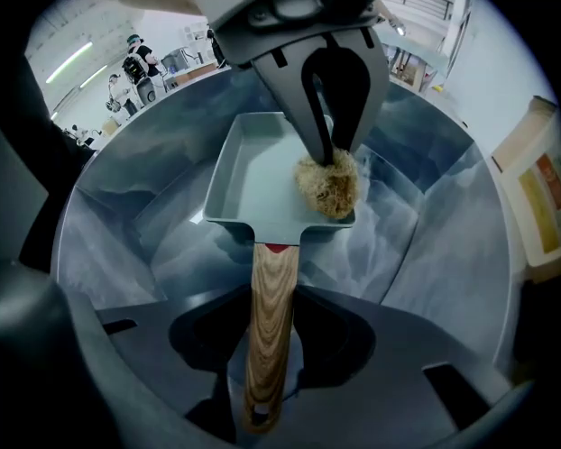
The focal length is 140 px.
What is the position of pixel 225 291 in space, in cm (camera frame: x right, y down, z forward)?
(-6.0, 7.6, 13.7)

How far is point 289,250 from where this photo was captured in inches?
4.53

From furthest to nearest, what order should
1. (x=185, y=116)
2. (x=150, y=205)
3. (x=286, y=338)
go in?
(x=150, y=205) → (x=185, y=116) → (x=286, y=338)

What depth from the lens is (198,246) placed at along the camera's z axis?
154mm

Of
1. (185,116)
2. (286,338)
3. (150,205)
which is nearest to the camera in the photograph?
(286,338)

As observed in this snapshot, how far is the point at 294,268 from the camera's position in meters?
0.109

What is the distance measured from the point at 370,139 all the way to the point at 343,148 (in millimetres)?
178

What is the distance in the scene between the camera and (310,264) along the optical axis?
0.150 meters

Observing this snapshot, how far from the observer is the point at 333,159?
0.358ft

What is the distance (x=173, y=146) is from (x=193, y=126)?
0.139 feet

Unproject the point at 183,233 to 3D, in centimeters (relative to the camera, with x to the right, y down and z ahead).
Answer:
(-13.1, 1.3, 15.9)

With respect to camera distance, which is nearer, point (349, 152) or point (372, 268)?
point (349, 152)

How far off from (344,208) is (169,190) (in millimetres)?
256

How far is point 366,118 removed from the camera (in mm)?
82

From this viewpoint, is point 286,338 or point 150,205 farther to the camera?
point 150,205

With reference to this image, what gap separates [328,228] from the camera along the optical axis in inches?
5.76

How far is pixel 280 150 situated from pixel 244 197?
10.4 cm

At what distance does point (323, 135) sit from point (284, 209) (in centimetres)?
9.6

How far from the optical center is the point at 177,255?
149mm

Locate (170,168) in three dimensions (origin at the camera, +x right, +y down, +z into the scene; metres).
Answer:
(-0.176, -0.091, 0.172)

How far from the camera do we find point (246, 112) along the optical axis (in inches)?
7.84

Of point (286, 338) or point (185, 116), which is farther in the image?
point (185, 116)

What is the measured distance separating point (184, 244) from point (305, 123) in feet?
0.621
